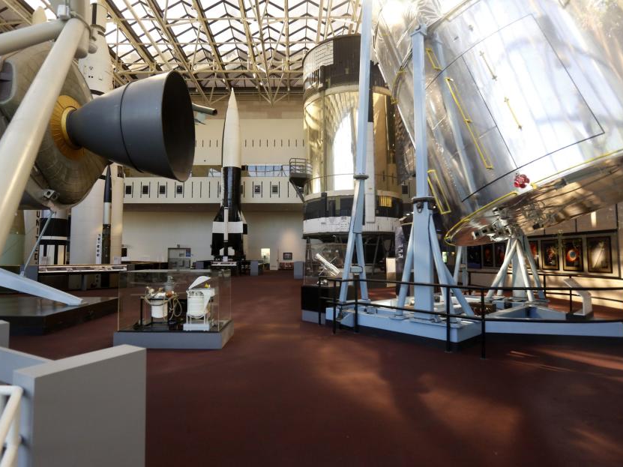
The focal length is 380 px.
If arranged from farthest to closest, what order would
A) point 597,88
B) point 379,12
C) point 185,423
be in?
point 379,12 > point 597,88 > point 185,423

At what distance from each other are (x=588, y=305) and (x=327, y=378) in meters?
4.75

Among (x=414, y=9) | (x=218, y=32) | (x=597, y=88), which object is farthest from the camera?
(x=218, y=32)

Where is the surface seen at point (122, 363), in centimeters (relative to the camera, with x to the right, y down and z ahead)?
(-81, 56, 160)

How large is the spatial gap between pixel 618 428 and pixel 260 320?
5.21m

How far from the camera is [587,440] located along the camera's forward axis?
2.64 meters

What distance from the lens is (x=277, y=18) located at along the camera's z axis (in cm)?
1745

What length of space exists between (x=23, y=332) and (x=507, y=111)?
7.55m

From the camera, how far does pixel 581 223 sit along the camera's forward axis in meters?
9.64

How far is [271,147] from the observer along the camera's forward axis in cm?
2522

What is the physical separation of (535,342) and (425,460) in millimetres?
3948

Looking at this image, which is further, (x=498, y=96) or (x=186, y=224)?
(x=186, y=224)

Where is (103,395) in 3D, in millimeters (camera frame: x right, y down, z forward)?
(-857, 666, 1524)

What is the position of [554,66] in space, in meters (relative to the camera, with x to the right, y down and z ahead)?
(2.67, -1.84, 4.32)

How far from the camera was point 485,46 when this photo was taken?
4.78 metres

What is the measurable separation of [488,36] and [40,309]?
7.96 meters

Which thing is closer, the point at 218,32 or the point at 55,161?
the point at 55,161

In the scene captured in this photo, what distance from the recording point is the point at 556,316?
6.15m

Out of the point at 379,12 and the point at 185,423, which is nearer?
the point at 185,423

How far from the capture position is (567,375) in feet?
13.3

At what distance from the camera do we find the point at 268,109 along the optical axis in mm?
27211

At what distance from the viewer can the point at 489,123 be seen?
4.87 metres

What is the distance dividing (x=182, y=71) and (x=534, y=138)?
23126 millimetres
